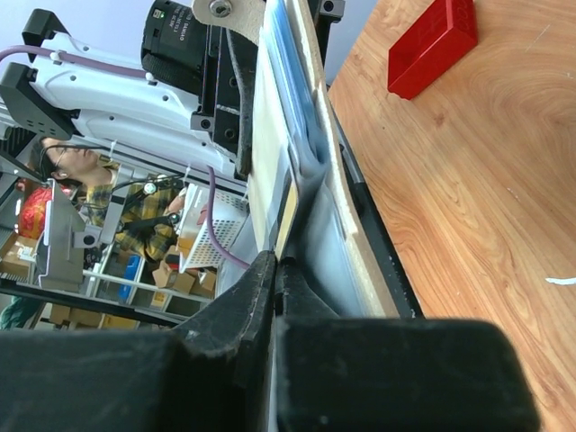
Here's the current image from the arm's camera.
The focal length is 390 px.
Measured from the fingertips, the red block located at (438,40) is 32.3 cm away.
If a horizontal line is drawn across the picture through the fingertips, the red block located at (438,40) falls above it.
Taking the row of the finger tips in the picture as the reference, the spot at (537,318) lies below it.
